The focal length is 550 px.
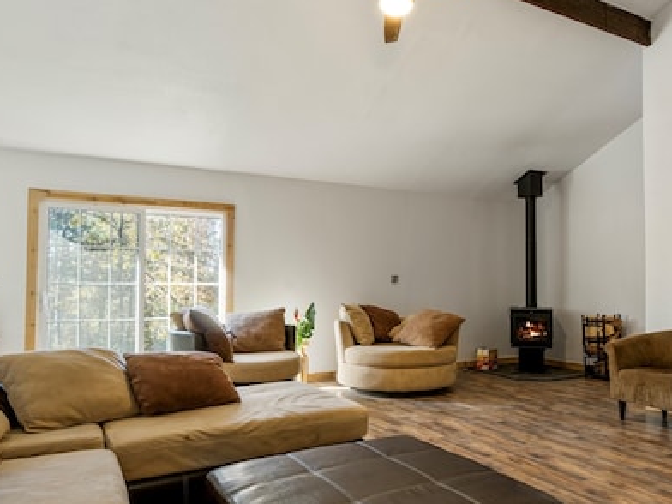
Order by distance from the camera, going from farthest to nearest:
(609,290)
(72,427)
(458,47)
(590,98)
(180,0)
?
(609,290) → (590,98) → (458,47) → (180,0) → (72,427)

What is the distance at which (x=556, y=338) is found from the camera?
7195mm

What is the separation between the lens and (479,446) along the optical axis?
365 centimetres

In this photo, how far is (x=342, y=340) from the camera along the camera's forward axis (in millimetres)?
5995

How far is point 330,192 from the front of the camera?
672 centimetres

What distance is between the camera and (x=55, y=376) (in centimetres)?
273

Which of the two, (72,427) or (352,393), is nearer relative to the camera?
(72,427)

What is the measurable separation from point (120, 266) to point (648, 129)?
5.23 metres

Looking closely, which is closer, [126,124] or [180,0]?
[180,0]

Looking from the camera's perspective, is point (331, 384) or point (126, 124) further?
point (331, 384)

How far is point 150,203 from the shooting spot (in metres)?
5.87

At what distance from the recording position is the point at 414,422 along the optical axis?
441 centimetres

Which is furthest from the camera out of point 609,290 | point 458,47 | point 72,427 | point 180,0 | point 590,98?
point 609,290

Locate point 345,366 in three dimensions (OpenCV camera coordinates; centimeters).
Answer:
(12, 124, 589)

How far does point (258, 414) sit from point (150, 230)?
12.0ft

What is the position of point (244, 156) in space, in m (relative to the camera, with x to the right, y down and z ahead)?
(-0.94, -0.99, 5.90)

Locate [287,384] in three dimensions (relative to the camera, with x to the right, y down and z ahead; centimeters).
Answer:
(-30, 85, 350)

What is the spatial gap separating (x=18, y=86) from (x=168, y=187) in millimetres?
1714

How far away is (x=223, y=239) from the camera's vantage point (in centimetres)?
617

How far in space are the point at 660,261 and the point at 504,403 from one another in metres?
1.90

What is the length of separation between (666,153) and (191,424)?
4342 mm

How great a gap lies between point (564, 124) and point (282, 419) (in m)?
4.83

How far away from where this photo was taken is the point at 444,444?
3.72 metres
